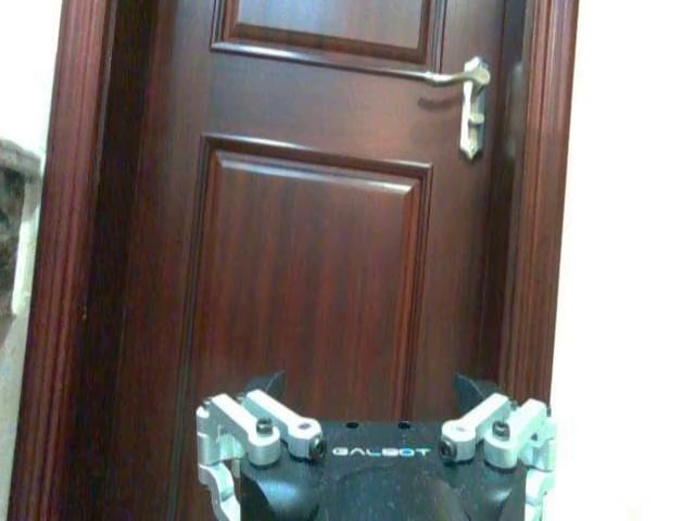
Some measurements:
* **true distance the surface at (x=581, y=180) to the surface at (x=523, y=151):** 4.0 in
* **the surface at (x=51, y=339)–the surface at (x=313, y=249) distance:** 16.7 in
* **the surface at (x=313, y=249) distance to camera:** 26.0 in
* **measured distance the surface at (x=569, y=112) to the surface at (x=51, y=87):** 32.2 in
* **depth at the surface at (x=569, y=112):** 21.6 in
* **greater camera distance (the surface at (x=523, y=151), the surface at (x=371, y=201)):** the surface at (x=371, y=201)
